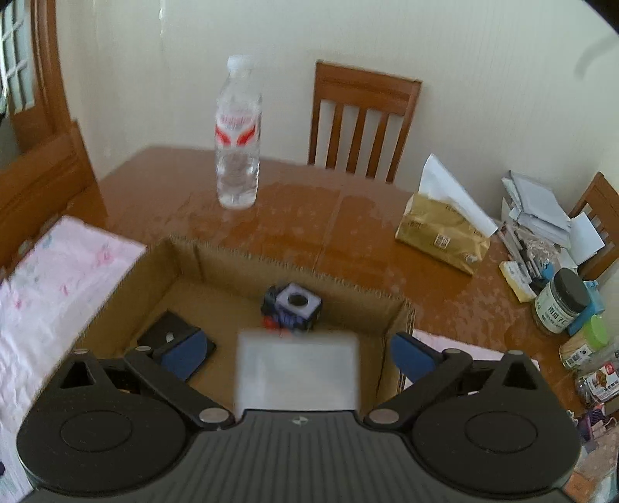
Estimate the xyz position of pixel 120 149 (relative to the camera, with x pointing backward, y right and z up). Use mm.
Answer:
(-1390, -1075, 700)

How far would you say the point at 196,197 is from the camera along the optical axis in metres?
0.433

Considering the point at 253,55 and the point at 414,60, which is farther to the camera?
the point at 253,55

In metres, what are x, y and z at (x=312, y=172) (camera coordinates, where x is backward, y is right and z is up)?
(-0.505, 0.023, 0.168)

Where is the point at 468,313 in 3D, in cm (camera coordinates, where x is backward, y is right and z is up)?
(-31.6, 21.4, -6.0)

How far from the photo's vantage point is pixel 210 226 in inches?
15.28

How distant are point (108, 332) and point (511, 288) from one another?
0.511 meters

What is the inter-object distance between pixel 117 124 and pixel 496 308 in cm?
184.2

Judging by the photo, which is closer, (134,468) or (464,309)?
(134,468)

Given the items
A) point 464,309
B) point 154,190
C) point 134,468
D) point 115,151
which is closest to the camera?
point 134,468

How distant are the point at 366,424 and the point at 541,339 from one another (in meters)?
0.405

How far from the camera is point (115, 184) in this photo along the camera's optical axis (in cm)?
45.7

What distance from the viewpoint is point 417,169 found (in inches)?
41.87

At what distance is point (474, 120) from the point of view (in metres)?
0.843

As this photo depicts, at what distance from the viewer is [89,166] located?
1.491ft

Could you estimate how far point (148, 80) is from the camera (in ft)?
3.445

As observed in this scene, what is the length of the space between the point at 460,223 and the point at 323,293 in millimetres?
228

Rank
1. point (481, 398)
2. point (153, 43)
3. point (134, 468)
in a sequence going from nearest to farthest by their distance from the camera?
1. point (134, 468)
2. point (481, 398)
3. point (153, 43)

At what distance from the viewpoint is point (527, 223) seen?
28.57 inches

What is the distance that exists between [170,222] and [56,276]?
194 millimetres

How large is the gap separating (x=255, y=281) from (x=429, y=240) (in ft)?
0.790

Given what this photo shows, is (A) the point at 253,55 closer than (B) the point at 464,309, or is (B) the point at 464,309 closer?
(B) the point at 464,309

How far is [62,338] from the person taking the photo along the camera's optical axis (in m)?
0.240
